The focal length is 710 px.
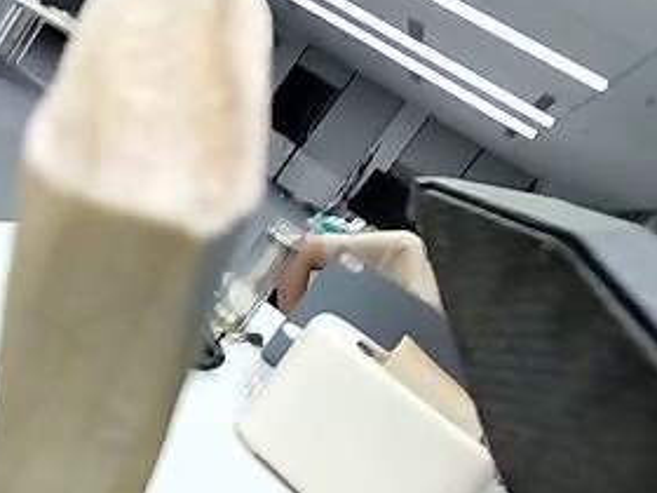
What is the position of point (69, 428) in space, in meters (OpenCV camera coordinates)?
(-0.024, 0.017, 0.065)

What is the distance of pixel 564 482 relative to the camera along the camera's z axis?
7.4 cm

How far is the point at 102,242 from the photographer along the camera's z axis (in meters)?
0.060

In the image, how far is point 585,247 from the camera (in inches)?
2.83

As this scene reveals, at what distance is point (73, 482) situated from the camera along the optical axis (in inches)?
2.71

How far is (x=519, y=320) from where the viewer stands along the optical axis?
0.260ft

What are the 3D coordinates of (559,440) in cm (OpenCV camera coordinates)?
(2.1, 1.8, 7.4)

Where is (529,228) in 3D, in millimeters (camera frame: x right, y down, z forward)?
(20, -2, 78)

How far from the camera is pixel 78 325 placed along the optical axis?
6.0 centimetres

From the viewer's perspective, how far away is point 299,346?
81.8 cm

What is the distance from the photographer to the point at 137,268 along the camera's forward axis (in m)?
0.061

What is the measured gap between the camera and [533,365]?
0.077 meters
